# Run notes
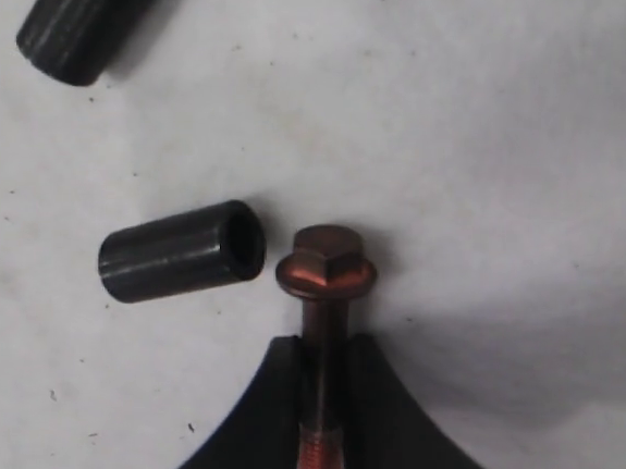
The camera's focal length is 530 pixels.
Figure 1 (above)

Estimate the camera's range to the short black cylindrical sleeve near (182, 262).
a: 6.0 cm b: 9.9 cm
b: 9.9 cm
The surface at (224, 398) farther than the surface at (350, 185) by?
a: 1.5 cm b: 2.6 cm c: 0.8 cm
b: 2.6 cm
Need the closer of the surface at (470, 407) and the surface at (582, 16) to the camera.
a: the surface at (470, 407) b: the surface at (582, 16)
b: the surface at (582, 16)
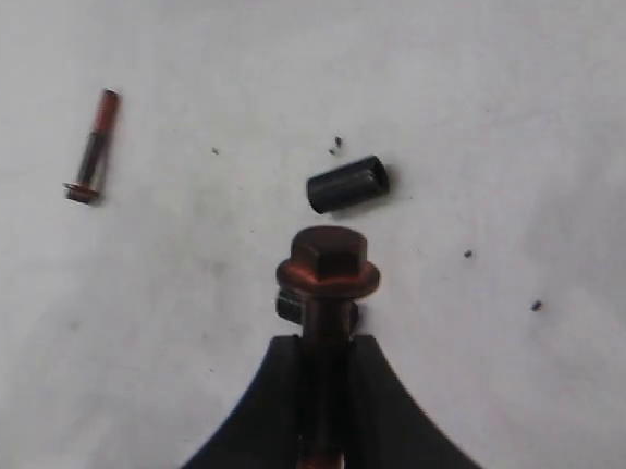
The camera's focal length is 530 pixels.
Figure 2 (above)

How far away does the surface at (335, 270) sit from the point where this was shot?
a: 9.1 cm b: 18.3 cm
a: 9.1 cm
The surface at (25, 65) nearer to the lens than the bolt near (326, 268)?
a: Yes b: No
b: No
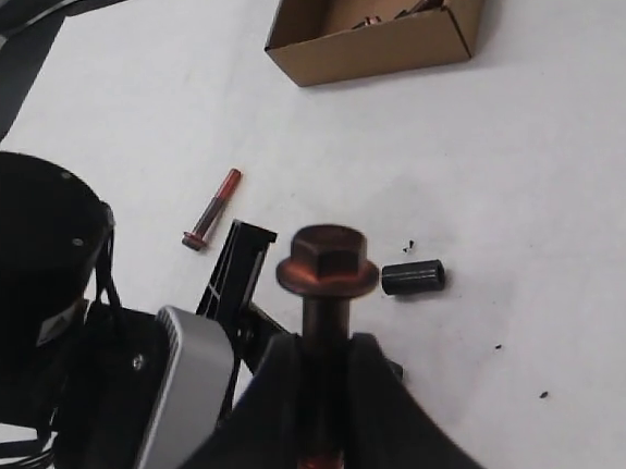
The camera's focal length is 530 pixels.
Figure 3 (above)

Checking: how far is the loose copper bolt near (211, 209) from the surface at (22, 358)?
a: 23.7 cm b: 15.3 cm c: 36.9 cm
a: 23.7 cm
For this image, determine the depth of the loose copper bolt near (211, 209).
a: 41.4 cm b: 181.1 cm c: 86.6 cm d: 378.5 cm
a: 41.4 cm
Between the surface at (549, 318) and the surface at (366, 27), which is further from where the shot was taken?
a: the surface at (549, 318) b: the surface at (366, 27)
b: the surface at (366, 27)
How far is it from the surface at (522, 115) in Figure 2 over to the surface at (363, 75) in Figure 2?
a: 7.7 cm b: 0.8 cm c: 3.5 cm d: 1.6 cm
a: 7.7 cm
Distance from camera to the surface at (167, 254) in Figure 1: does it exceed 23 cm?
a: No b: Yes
a: No
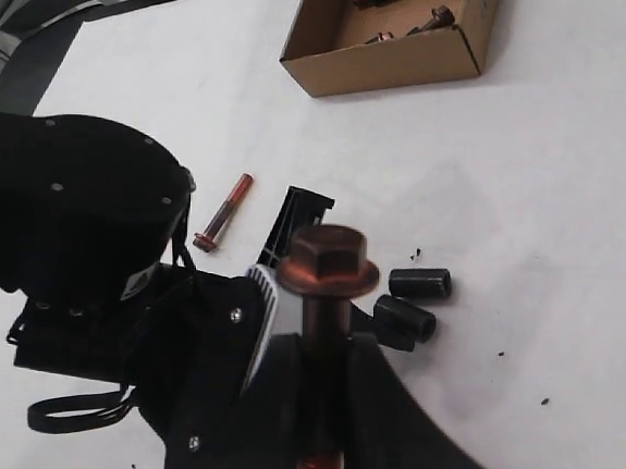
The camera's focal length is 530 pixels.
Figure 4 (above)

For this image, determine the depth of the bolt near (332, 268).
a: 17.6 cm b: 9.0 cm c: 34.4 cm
b: 9.0 cm
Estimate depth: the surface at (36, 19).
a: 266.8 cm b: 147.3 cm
b: 147.3 cm
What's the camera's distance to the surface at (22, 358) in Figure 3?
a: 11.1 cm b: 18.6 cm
b: 18.6 cm
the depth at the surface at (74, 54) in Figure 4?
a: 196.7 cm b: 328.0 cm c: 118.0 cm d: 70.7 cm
d: 70.7 cm
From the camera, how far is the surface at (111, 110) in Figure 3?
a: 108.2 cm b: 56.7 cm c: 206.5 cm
b: 56.7 cm
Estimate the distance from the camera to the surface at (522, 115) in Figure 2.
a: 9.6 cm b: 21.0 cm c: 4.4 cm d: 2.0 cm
b: 21.0 cm
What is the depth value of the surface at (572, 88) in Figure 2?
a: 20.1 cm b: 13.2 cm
a: 20.1 cm
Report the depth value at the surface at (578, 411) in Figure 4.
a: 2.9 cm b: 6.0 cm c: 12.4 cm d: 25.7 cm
d: 25.7 cm
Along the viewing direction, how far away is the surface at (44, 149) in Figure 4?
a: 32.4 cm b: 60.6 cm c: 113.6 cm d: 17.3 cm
d: 17.3 cm
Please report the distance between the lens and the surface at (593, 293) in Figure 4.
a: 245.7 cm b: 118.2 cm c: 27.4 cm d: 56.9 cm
c: 27.4 cm
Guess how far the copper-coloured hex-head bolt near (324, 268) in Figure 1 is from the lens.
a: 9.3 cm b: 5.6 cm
a: 9.3 cm
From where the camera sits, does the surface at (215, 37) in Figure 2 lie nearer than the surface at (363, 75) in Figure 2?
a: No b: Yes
a: No
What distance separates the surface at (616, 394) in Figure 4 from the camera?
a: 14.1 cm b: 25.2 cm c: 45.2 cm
b: 25.2 cm
